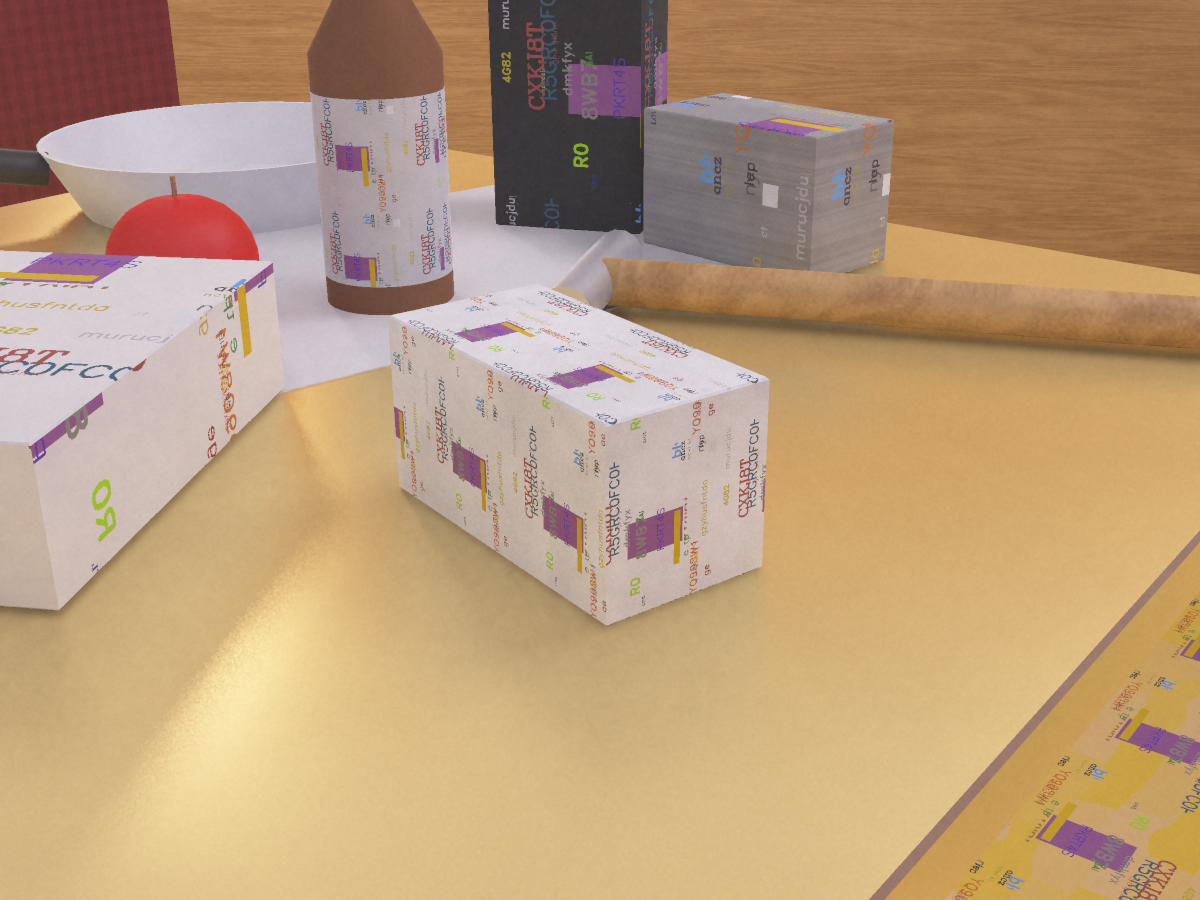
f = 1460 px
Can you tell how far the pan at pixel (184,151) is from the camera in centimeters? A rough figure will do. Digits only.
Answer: 106
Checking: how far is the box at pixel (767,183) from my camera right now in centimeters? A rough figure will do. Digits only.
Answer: 80
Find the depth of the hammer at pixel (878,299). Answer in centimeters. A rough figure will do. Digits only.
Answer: 72
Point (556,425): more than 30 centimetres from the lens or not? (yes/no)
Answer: Yes
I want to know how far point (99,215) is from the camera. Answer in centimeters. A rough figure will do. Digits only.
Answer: 92
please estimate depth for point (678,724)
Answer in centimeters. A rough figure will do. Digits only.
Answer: 41
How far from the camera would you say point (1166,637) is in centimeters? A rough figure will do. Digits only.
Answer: 208
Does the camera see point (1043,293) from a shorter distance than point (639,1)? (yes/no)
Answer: Yes
